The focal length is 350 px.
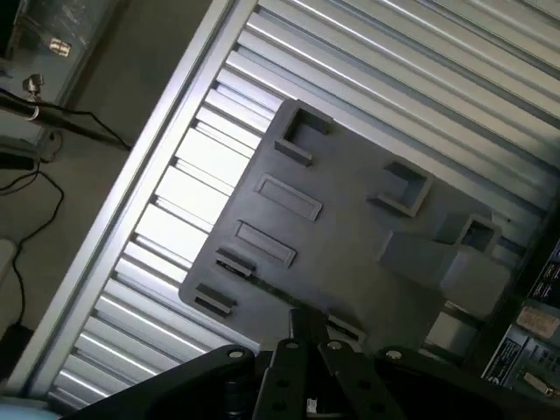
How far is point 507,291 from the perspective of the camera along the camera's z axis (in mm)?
302

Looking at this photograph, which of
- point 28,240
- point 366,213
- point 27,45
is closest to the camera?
point 366,213

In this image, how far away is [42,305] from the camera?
1.16m

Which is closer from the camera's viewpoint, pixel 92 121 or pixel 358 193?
pixel 358 193

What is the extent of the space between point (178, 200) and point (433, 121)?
9.68 inches

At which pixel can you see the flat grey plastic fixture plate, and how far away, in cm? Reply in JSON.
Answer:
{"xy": [350, 254], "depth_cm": 30.7}

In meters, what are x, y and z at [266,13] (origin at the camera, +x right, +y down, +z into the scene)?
(-0.012, -0.189, 0.322)

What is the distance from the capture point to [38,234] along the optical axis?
1.16 m

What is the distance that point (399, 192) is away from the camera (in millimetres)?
308

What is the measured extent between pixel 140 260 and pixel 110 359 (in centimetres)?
9.7

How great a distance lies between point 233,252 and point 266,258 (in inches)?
1.23

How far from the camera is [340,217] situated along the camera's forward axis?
1.007ft

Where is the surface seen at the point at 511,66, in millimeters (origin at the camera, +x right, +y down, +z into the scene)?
(216, -137, 316)

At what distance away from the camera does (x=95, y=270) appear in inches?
12.49

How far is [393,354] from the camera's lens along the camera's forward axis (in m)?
0.10

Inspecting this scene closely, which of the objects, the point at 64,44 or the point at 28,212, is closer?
the point at 64,44

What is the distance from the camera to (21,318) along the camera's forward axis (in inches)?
45.78

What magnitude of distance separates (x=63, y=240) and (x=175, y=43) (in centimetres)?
76.2
